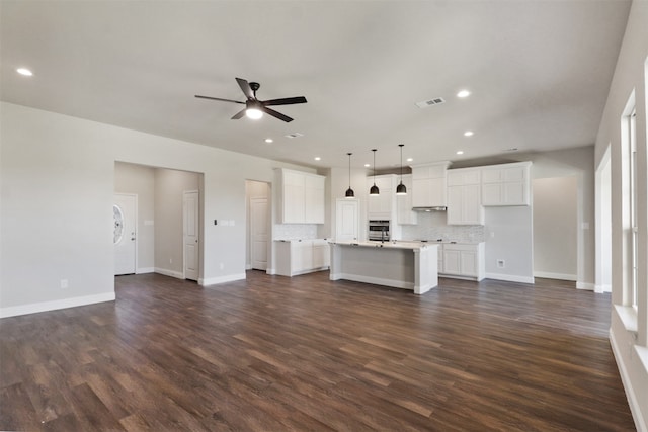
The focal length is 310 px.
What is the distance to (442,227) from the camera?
8133 mm

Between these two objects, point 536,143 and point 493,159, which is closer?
point 536,143

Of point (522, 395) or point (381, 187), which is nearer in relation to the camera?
point (522, 395)

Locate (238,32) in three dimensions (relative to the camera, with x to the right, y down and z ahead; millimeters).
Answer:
(-709, -1519, 2570)

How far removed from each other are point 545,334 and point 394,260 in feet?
9.54

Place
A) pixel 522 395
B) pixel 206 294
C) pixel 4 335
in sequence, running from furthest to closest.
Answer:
1. pixel 206 294
2. pixel 4 335
3. pixel 522 395

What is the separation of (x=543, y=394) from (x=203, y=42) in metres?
4.03

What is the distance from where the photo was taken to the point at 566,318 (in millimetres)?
4367

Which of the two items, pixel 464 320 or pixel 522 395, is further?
pixel 464 320

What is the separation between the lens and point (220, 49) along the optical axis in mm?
2797

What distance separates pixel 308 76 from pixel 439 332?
334 cm

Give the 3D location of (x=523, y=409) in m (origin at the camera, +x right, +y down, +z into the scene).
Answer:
(1.45, 1.40, 2.25)

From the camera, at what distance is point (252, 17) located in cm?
238

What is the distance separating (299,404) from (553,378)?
2190mm

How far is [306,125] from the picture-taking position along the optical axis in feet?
16.5

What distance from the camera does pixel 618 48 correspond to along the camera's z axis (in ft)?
8.89

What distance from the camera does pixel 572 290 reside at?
241 inches

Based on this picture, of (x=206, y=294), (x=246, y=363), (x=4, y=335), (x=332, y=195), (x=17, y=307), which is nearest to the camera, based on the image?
(x=246, y=363)

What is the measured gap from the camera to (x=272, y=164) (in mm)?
7918

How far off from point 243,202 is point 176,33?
190 inches

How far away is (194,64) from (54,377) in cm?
311

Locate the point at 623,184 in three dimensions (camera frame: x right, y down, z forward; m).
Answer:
(2.70, -0.28, 2.80)

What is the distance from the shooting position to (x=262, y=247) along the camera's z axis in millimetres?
8703
